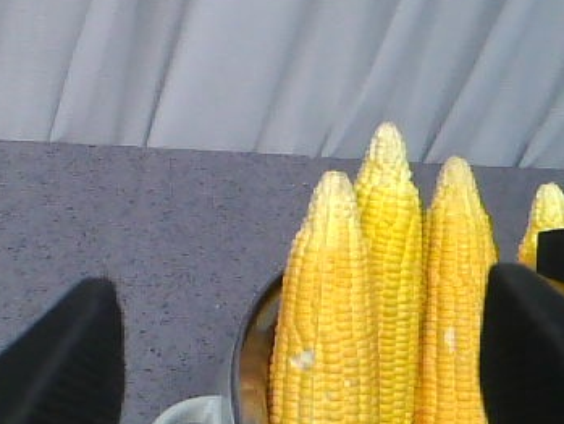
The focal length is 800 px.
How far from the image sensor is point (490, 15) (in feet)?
2.508

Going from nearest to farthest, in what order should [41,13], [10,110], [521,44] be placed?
[41,13]
[10,110]
[521,44]

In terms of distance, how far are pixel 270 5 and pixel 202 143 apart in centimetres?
14.8

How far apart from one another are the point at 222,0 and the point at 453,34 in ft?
0.832

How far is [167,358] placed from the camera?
1.744 feet

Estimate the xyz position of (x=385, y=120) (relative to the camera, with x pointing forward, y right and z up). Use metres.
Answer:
(0.820, 0.107, 0.094)

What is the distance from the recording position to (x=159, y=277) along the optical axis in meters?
0.590

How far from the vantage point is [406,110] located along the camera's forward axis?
82.4cm

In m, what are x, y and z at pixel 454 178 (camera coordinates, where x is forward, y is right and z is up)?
(0.440, 0.095, 0.018)

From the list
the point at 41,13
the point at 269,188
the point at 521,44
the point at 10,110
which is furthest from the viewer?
the point at 521,44

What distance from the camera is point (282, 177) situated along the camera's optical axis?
2.467 feet

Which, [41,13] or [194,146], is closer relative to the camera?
[41,13]

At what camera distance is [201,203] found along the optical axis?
678 millimetres

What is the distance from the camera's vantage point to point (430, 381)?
41.1 cm

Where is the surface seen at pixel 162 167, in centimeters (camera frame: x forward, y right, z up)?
(70.6, -10.5, 3.9)

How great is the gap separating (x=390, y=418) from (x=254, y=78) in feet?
1.275

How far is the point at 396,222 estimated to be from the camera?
39.6cm

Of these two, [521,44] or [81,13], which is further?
[521,44]

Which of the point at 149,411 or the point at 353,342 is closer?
the point at 353,342

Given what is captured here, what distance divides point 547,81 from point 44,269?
57.0 cm

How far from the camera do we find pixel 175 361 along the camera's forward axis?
532 millimetres

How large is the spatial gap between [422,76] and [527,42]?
121mm

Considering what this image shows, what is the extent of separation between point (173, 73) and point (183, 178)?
92 millimetres
